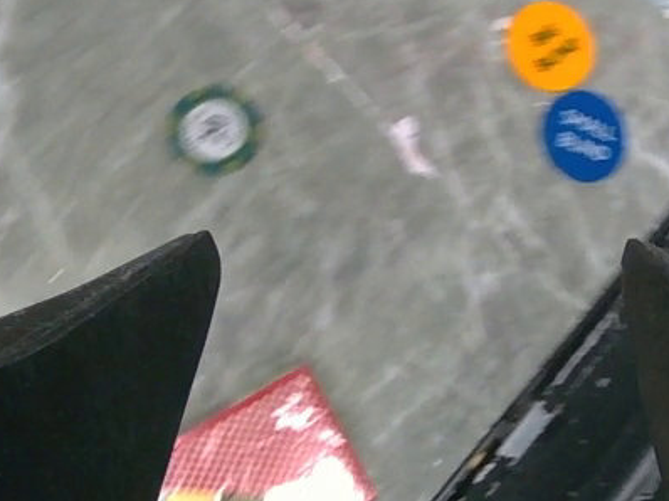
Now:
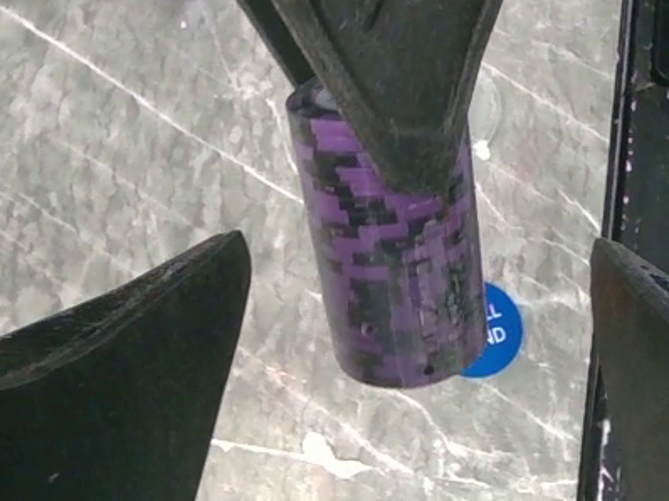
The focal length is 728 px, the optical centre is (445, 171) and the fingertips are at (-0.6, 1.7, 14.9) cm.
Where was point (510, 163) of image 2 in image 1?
out of view
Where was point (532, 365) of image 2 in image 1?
[608, 197]
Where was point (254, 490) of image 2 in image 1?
[338, 127]
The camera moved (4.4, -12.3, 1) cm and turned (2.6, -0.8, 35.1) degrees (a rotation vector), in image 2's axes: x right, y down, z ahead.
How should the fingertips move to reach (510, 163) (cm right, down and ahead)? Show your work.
In image 1: out of view, so can't triangulate
Depth: about 40.6 cm
Right of the camera = (x - centre x) * depth / focal length = (510 - 445) * 40.6 / 728 = 3.6 cm
Down from the camera = (y - centre y) * depth / focal length = (163 - 171) * 40.6 / 728 = -0.4 cm
Offset = (right, down, depth) - fingertips = (3.6, -0.4, 40.6) - (-0.6, 1.7, 14.9) = (4.2, -2.1, 25.7) cm
If I closed now, would that point be between the fingertips? no
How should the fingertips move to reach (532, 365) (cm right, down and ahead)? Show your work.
In image 1: (608, 197)
Lens distortion: small
With the camera's turn undone = (608, 197) rotated by (-2.6, 0.8, -35.1) degrees = (613, 126)
Parallax in y = 126 - 365 = -239 px
Pixels from centre = 126 - 171 = -45 px
Depth = (focal length * move down - pixels from centre * move ahead) / parallax = (728 * (-12.3) - (-45) * 1) / (-239) = (-8954.4 - (-45)) / (-239) = -8909.4 / (-239) = 37.3 cm
Right of the camera = (x - centre x) * depth / focal length = (532 - 445) * 37.3 / 728 = 4.5 cm
Down from the camera = (y - centre y) * depth / focal length = (365 - 171) * 37.3 / 728 = 9.9 cm
Offset = (right, down, depth) - fingertips = (4.5, 9.9, 37.3) - (-0.6, 1.7, 14.9) = (5.1, 8.2, 22.4) cm
If I closed now, would that point be between the fingertips? no
